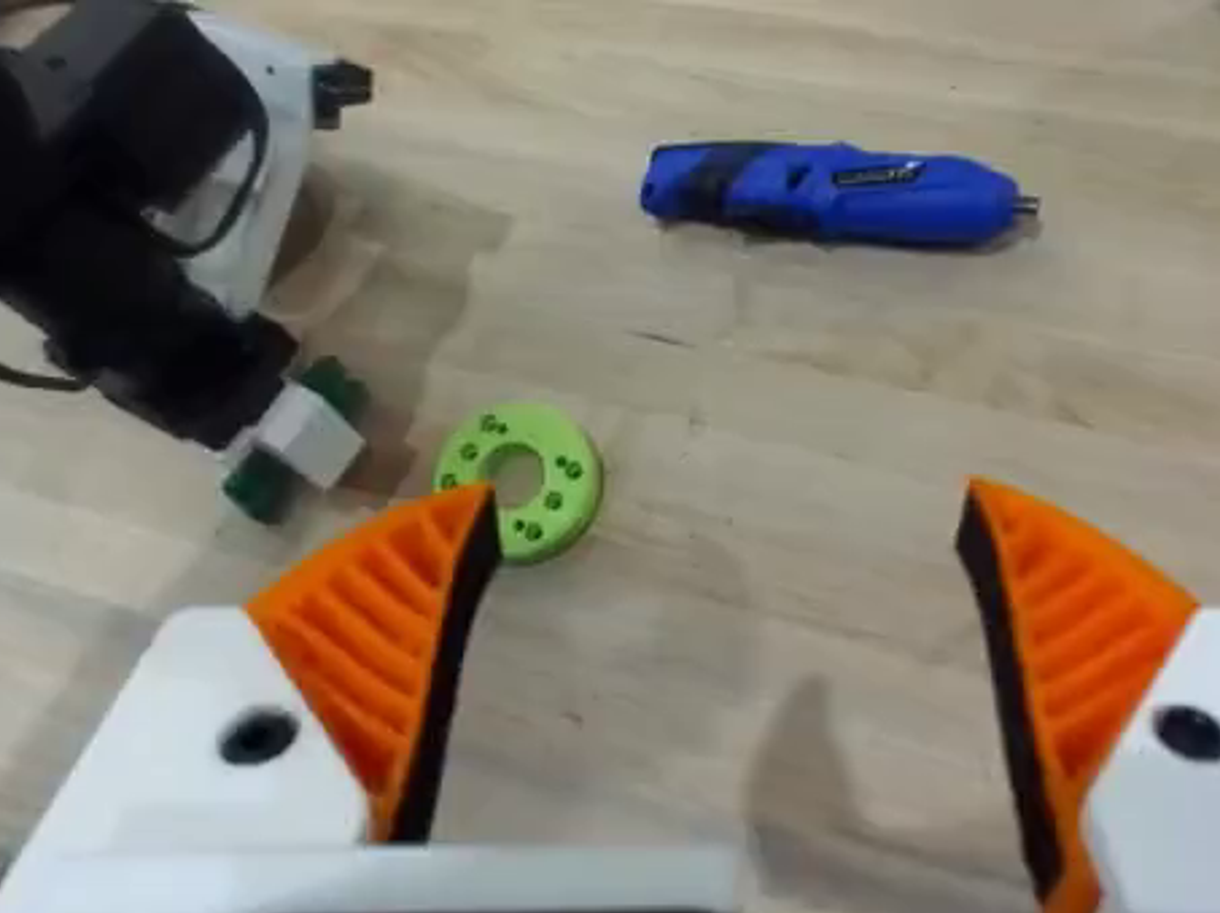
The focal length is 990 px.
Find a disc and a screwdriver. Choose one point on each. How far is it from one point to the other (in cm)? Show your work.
Disc: pixel (523, 480), depth: about 54.7 cm
Screwdriver: pixel (830, 189), depth: about 52.9 cm
Gap across the image: about 23.0 cm
Depth gap = 54.7 - 52.9 = 1.8 cm
Total distance = sqrt(gap across the image^2 + depth gap^2) = sqrt(23.0^2 + 1.8^2) = 23.1 cm
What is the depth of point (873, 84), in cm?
59.5
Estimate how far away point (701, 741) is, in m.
0.492
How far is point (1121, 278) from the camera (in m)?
0.531
